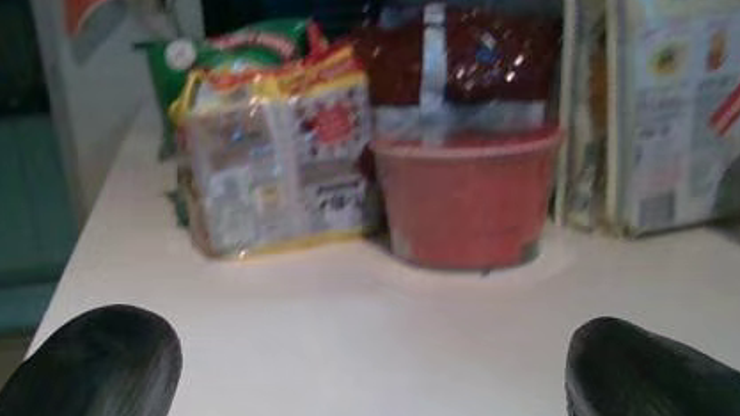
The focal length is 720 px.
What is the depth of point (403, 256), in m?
0.499
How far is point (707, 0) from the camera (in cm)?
45.7
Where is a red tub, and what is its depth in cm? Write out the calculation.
Pixel: (465, 198)
Edges: (385, 205), (548, 196)
Span in the image = √((548 - 385)² + (205 - 196)²) = 163 px
True span ≈ 10.5 cm
Depth = focal length · true span / span in the image = 720 · 10.5 / 163 = 46.4 cm
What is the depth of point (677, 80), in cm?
46.9
